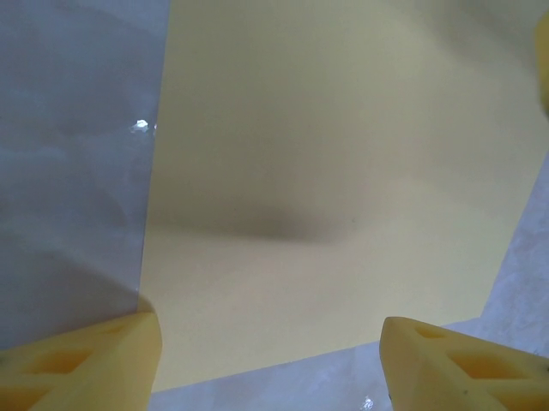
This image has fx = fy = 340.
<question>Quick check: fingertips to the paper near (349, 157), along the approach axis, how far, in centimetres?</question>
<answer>around 3.6 centimetres</answer>
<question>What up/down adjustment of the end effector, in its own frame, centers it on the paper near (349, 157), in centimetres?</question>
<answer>up by 3.9 centimetres</answer>
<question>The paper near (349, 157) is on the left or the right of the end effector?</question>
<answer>right</answer>
